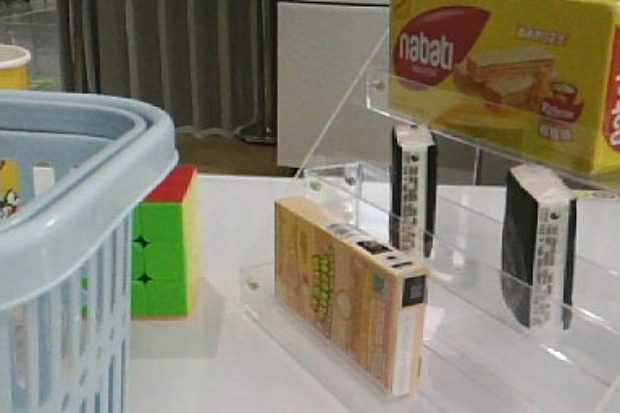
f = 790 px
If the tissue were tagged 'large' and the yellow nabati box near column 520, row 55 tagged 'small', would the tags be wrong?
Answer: yes
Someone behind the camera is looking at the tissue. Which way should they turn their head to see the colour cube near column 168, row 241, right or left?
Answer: left
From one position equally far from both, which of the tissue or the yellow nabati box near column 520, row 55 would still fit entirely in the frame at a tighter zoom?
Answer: the tissue
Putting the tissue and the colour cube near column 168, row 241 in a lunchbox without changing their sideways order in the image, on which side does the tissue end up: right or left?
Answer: right
